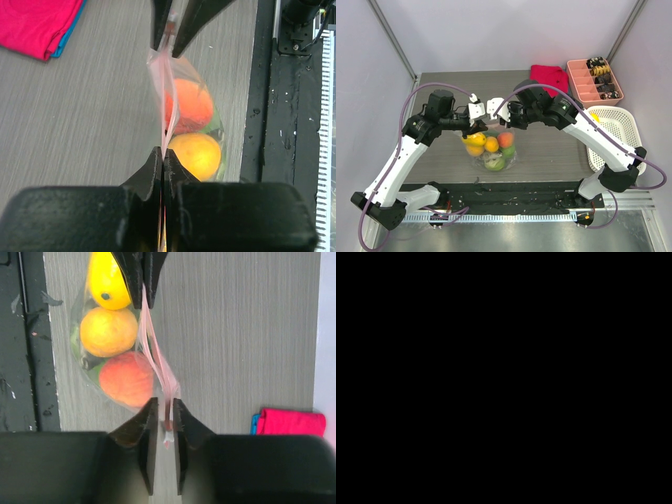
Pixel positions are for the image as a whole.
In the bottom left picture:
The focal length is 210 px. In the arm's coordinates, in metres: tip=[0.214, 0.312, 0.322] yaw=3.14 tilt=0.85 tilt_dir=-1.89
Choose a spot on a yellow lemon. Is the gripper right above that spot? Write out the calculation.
Yellow lemon: pixel (105, 281)
Spot straight below the gripper: (119, 375)
Offset right in the image ≈ -0.037 m
Offset up in the image ≈ 0.100 m
Image right, in the arm's axes = (cos(yaw), sin(yaw)) = (cos(3.14), sin(3.14)) = (-1.000, 0.002)
Image up, in the arm's axes = (-sin(yaw), cos(yaw)) = (-0.002, -1.000)
Move = offset right × image right + offset up × image up = -0.037 × (-1.000, 0.002) + 0.100 × (-0.002, -1.000) = (0.037, -0.100) m
Target = tip + move = (0.214, 0.312) + (0.037, -0.100) = (0.251, 0.212) m
Length of the move = √(0.037² + (-0.100)²) = 0.107 m
Lined up (within 0.02 m)? 0.107 ≥ 0.02, so no
